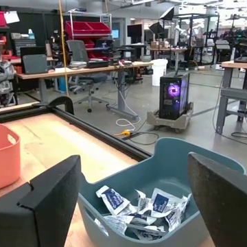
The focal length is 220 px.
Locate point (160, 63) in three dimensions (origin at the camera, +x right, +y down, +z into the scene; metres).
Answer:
(0.832, -1.339, 5.057)

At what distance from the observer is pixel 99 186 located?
30.5 centimetres

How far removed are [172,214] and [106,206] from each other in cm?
8.9

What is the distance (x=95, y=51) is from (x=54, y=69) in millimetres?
2775

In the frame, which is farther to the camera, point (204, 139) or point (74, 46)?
point (74, 46)

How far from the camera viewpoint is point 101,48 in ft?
17.728

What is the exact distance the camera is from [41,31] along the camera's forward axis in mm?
4391

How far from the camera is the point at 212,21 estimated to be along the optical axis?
518.0 cm

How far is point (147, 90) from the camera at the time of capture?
512.0 centimetres

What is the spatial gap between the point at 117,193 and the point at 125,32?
5.716 m

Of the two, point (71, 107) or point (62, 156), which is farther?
point (71, 107)

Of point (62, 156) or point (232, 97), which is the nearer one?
point (62, 156)

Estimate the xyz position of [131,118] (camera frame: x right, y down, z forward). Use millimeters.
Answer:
(114, -79, 3453)

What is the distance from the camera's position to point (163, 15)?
531.6cm

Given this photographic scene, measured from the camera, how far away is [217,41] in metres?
5.259

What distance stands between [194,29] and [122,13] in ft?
5.753

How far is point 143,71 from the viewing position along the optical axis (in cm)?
569.0
